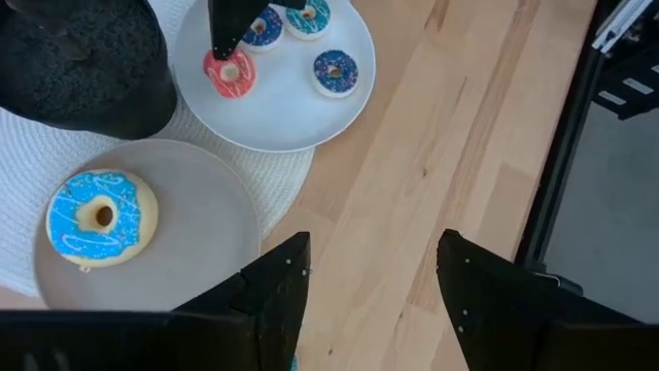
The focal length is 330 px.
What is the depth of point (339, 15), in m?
0.35
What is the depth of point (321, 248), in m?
0.33
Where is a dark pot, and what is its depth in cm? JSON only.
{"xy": [106, 94], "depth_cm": 24.1}
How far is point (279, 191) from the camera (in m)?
0.33
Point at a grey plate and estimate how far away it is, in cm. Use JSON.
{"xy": [204, 243], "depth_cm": 31.0}
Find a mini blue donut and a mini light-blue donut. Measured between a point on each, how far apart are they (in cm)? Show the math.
Mini blue donut: pixel (335, 66), depth ~ 34.2 cm
Mini light-blue donut: pixel (93, 245), depth ~ 26.9 cm
Difference across the image ~ 26.2 cm
Depth difference = 34.2 - 26.9 = 7.3 cm
Straight-line distance = sqrt(difference across the image**2 + depth difference**2) = sqrt(26.2**2 + 7.3**2) = 27.2 cm
